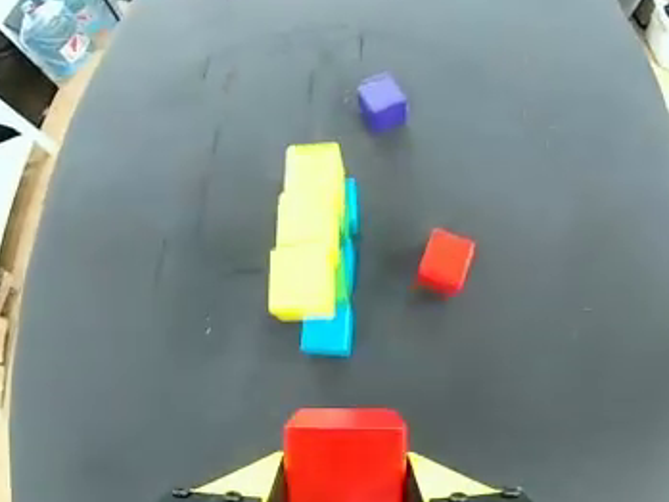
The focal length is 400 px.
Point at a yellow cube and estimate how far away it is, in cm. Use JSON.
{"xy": [298, 288], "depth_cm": 20.4}
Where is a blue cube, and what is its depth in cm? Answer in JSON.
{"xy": [322, 336], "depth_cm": 25.8}
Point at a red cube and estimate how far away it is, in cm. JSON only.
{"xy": [447, 253], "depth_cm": 26.0}
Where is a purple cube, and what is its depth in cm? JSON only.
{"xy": [384, 104], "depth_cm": 28.8}
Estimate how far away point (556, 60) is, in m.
0.316
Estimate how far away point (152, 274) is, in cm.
31.4
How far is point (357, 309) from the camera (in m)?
0.290
